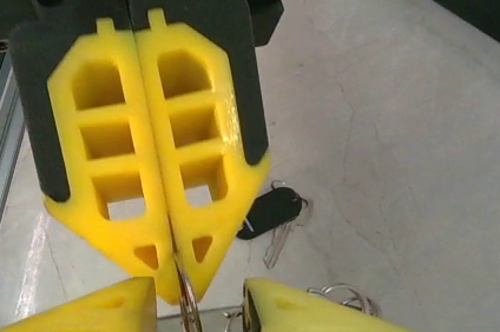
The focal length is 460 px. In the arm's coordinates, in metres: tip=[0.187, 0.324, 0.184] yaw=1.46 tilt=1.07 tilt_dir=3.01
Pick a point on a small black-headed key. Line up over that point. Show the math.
Small black-headed key: pixel (275, 208)
Where the gripper would land: (198, 314)
Gap right in the picture ≈ 0.054 m
Gap up in the picture ≈ 0.100 m
Picture right, in the arm's axes = (cos(yaw), sin(yaw)) = (cos(1.46), sin(1.46)) = (0.111, 0.994)
Picture up, in the arm's axes = (-sin(yaw), cos(yaw)) = (-0.994, 0.111)
Move = gap right * picture right + gap up * picture up = 0.054 * (0.111, 0.994) + 0.100 * (-0.994, 0.111) = (-0.093, 0.065) m
Target = tip + move = (0.187, 0.324) + (-0.093, 0.065) = (0.094, 0.389) m
Distance to move = sqrt((-0.093)^2 + 0.065^2) = 0.113 m
Lined up before the move (within 0.02 m)? 0.113 >= 0.02, so no
